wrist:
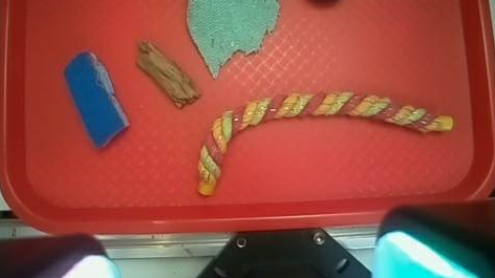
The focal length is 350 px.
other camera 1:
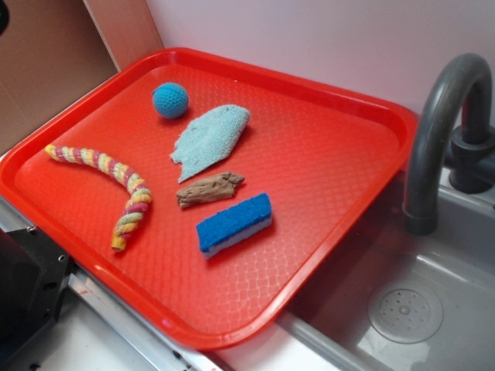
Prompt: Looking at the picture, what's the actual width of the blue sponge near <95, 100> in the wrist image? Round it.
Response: Looks like 3 centimeters.

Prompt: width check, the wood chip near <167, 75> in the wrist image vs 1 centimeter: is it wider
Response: yes

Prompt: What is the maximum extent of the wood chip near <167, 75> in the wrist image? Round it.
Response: Around 6 centimeters long.

